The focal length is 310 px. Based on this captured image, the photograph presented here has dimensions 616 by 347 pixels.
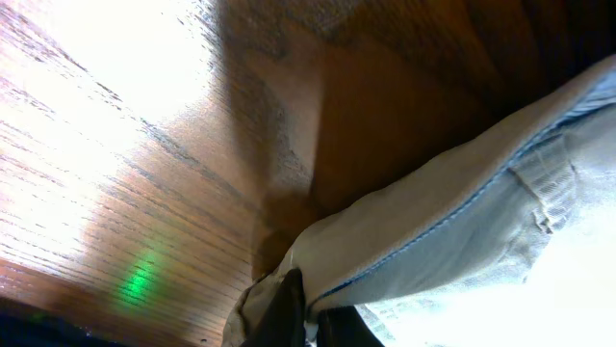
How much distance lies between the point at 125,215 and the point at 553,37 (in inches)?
5.36

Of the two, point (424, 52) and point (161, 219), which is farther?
point (161, 219)

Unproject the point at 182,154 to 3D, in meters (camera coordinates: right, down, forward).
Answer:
(-0.038, -0.006, 0.092)

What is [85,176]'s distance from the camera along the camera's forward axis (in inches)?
3.74

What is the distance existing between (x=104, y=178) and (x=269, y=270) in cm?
7.2

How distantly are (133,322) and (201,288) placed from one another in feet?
0.160

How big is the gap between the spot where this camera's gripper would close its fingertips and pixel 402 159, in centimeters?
4.9

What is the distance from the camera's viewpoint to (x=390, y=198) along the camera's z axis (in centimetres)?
9.7

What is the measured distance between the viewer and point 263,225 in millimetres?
114

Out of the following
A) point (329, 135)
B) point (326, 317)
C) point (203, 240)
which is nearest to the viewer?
point (326, 317)

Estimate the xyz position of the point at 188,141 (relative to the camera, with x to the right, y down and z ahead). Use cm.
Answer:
(-3.5, -0.9, 8.9)

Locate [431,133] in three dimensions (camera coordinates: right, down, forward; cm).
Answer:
(3.6, -1.2, 9.3)

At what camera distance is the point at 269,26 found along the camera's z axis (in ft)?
0.233

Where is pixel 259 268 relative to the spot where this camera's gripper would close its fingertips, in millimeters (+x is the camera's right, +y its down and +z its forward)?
(-21, 6, 37)

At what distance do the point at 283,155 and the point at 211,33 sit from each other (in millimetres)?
38

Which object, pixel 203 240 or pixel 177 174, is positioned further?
pixel 203 240

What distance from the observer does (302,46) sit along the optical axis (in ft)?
0.244

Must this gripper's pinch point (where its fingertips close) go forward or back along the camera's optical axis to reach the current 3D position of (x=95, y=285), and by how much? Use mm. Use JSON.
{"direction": "forward", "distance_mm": 37}

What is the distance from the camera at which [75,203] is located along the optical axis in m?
0.102

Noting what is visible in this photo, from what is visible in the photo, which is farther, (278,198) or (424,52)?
(278,198)

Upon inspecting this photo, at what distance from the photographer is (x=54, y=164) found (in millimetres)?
91

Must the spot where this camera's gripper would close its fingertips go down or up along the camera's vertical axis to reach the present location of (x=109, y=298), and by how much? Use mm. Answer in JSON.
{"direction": "down", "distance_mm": 22}

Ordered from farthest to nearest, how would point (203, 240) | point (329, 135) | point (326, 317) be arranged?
point (203, 240) > point (329, 135) > point (326, 317)

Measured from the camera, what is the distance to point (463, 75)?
82 millimetres

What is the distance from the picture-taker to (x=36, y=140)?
0.281 ft

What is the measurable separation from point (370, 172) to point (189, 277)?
89 millimetres
